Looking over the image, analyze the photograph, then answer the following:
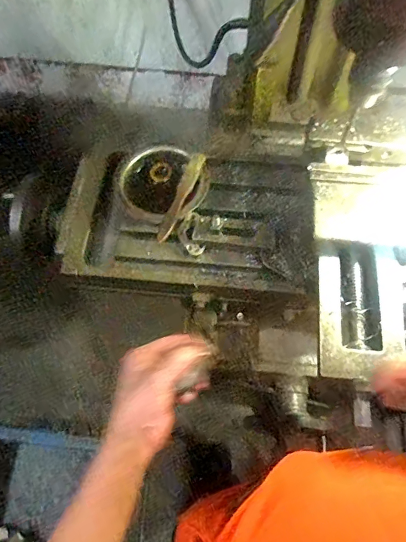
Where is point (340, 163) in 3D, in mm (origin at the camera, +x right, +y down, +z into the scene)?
(169, -133, 518)

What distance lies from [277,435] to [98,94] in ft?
5.401

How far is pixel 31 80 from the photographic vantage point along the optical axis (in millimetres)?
1857

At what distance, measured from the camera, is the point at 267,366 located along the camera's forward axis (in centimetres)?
73.5

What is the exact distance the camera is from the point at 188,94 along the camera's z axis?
175.4 cm

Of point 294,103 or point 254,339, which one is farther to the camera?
point 294,103

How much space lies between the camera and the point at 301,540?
0.305m

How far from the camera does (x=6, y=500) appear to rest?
667 millimetres

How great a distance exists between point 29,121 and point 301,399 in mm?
1943

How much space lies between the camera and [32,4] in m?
1.592

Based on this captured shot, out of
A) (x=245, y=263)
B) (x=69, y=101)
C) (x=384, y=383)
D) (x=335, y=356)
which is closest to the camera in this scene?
(x=384, y=383)

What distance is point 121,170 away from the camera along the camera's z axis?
618 millimetres

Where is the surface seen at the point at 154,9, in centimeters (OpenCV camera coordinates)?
(-17.1, -92.8, 150.2)

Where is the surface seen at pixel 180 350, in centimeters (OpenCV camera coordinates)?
(-2.1, 7.4, 39.6)

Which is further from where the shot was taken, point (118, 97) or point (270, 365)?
point (118, 97)

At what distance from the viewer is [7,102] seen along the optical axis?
2036mm

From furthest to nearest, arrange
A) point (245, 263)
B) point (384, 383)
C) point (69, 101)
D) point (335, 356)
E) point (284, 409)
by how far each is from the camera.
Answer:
point (69, 101) → point (284, 409) → point (245, 263) → point (335, 356) → point (384, 383)

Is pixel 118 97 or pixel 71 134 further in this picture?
pixel 71 134

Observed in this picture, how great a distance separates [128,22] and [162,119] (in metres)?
0.405

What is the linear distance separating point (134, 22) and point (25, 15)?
44.9cm

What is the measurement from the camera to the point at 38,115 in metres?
2.064

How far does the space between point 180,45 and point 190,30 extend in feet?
0.233

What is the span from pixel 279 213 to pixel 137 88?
139.1cm
